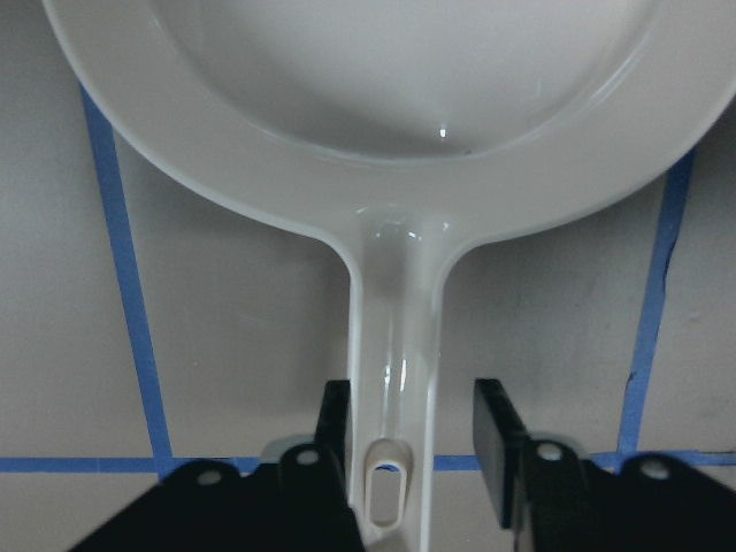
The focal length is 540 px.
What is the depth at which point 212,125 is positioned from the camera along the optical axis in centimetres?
18.4

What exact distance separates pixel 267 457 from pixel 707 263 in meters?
0.225

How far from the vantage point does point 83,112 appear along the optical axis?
0.701 ft

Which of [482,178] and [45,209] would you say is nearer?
[482,178]

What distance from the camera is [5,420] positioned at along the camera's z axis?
26.6 cm

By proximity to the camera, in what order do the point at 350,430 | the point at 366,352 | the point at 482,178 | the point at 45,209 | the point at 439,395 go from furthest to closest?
1. the point at 439,395
2. the point at 45,209
3. the point at 482,178
4. the point at 366,352
5. the point at 350,430

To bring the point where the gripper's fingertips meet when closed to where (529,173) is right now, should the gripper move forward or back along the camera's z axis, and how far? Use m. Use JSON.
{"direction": "forward", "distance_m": 0.029}

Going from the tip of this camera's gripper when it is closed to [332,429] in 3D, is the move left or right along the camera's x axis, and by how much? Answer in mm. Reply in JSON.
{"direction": "left", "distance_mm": 22}

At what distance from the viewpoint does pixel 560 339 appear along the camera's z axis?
251mm

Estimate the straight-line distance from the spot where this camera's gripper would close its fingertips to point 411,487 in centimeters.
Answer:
3.2

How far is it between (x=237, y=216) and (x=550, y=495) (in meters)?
0.177

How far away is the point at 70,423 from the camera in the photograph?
0.875 ft

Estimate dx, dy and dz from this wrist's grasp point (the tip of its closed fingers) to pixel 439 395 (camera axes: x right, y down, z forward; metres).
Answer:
(0.019, 0.020, 0.102)

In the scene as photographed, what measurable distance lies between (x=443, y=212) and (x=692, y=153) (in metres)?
0.121

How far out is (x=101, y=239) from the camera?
0.233m

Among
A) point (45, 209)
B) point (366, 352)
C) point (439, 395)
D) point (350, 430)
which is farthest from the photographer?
point (439, 395)

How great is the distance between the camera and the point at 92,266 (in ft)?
0.778

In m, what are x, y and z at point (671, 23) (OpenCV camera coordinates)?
(0.098, -0.084, 0.179)

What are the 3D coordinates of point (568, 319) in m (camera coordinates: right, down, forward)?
(0.088, 0.020, 0.247)

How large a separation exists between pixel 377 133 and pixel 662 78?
0.323 feet

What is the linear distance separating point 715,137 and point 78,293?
28.1 centimetres

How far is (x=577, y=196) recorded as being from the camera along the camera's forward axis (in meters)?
0.173

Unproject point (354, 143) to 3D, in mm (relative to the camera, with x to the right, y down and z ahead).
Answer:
(-9, -50, 204)

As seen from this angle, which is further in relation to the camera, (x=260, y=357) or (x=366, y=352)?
(x=260, y=357)

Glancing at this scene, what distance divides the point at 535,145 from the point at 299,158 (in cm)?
8.6

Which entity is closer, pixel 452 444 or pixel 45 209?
pixel 45 209

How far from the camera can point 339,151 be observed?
205 millimetres
